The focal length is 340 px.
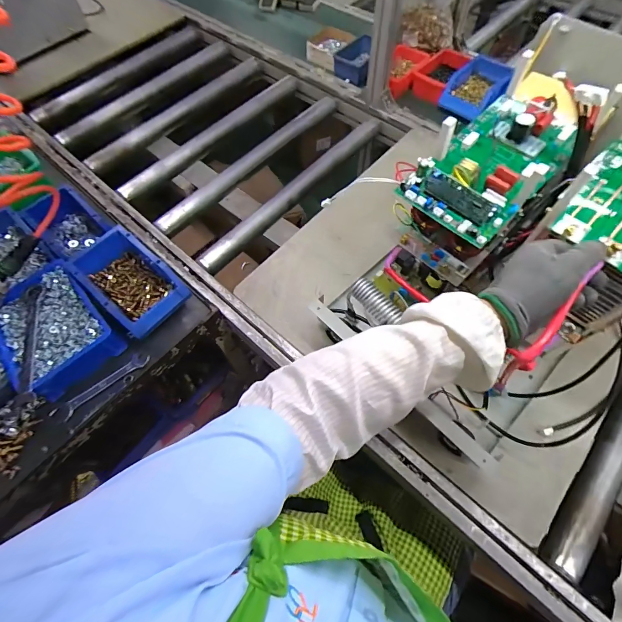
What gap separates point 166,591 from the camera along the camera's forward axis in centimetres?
17.5

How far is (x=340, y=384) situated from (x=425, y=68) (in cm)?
92.0

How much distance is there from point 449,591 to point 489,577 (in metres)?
0.43

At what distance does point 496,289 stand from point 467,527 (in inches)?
13.36

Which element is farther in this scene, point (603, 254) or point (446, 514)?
point (446, 514)

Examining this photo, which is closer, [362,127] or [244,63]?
[362,127]

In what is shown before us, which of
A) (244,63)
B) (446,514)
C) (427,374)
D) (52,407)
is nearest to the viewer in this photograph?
(427,374)

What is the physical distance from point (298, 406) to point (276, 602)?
0.413 feet

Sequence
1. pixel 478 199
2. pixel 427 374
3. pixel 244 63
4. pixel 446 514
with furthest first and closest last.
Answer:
pixel 244 63
pixel 446 514
pixel 478 199
pixel 427 374

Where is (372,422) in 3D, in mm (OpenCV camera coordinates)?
(58, 105, 325)

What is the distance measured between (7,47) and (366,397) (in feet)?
4.17

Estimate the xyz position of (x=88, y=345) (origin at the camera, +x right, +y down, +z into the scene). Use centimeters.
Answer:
(-33.6, 5.2, 52.1)

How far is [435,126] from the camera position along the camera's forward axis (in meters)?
0.84

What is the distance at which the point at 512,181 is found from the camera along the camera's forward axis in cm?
39.9

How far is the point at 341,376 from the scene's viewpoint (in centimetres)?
30.9

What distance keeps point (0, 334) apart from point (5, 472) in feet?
0.68

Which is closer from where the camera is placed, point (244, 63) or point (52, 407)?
point (52, 407)

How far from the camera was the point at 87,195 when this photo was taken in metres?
0.71

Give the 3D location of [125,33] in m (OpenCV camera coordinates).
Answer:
(-0.603, -0.902, 1.112)

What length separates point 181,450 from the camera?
0.824 ft

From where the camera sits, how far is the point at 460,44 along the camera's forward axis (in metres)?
0.94

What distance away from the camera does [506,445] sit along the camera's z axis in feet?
1.62

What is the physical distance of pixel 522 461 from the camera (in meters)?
0.49
